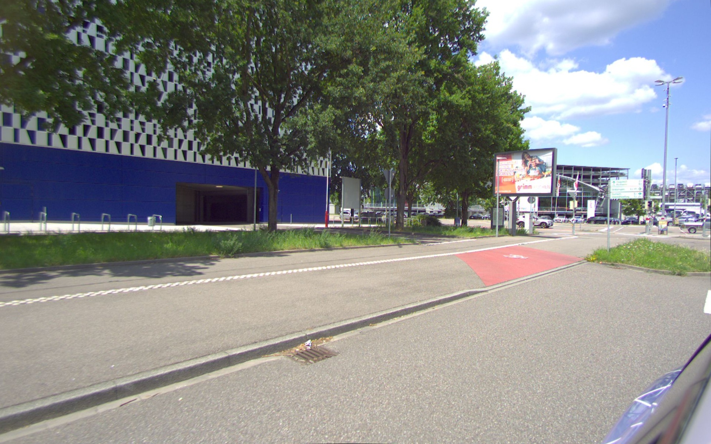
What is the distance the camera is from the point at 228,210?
5158 centimetres

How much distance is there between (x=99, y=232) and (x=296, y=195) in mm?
19236

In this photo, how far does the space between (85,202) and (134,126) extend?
562cm

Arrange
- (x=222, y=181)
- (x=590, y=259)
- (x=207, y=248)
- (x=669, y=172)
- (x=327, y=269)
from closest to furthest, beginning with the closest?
(x=327, y=269), (x=207, y=248), (x=590, y=259), (x=222, y=181), (x=669, y=172)

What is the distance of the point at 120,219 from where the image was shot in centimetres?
2425

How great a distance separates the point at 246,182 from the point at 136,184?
334 inches

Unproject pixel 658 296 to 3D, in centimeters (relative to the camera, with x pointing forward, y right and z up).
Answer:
(719, 601, -149)

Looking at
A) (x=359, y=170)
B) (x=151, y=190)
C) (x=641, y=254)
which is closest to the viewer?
(x=641, y=254)

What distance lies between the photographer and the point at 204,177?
28453 millimetres

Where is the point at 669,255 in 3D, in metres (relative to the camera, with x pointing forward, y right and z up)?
(12.97, 11.25, -1.27)

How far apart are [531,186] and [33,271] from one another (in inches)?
932

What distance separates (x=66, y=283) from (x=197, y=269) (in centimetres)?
231

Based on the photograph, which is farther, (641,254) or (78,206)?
(78,206)

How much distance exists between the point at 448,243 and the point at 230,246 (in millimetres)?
10077

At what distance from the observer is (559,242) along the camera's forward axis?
62.0 feet

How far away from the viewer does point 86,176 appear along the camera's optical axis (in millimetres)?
22747

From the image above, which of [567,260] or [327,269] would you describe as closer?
[327,269]

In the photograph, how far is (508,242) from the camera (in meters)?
18.1

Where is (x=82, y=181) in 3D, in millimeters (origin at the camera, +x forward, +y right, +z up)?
(22624, -16500, 2132)

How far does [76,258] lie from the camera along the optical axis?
7.95 m

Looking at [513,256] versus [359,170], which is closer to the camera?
[513,256]

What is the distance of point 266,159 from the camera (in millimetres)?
16156

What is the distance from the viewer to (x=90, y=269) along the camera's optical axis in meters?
7.74
